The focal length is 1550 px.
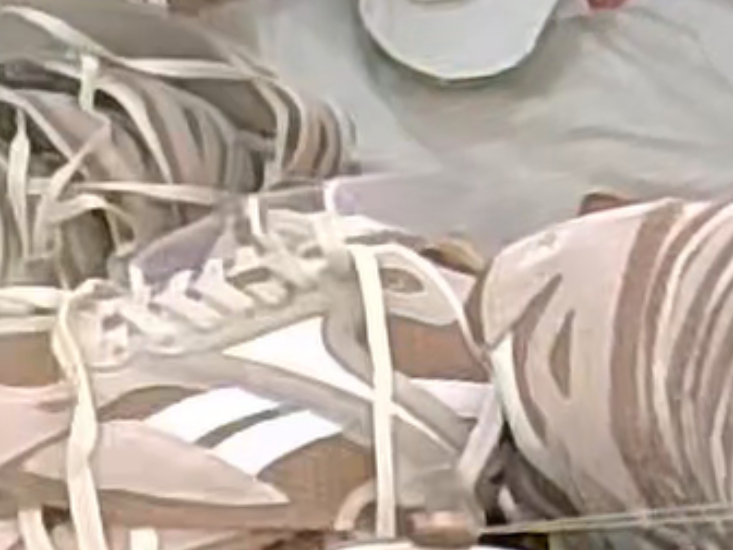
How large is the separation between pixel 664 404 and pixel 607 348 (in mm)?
30

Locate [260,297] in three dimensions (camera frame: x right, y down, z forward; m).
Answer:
(-0.036, 0.008, 0.530)

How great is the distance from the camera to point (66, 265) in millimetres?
733

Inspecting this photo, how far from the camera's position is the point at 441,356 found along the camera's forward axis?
1.702 feet

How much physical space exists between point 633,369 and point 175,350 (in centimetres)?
15.2

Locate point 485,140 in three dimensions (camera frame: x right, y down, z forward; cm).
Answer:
(7.9, -8.9, 102.3)

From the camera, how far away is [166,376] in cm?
51.5

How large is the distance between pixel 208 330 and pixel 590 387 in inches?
5.10

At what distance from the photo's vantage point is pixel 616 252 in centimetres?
52.5

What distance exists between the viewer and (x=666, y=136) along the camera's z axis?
101.0 cm

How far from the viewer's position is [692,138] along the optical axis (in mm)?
1008

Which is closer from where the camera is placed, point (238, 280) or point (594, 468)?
point (594, 468)

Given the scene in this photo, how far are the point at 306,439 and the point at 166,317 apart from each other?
0.070m

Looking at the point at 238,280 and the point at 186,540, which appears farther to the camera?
the point at 238,280

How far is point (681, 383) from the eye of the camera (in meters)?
0.475

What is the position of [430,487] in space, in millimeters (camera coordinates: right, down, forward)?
(21, 68, 499)

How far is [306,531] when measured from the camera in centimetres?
49.2

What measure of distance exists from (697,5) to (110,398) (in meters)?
0.702

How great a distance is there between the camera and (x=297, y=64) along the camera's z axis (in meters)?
1.014

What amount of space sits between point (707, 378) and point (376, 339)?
4.35 inches
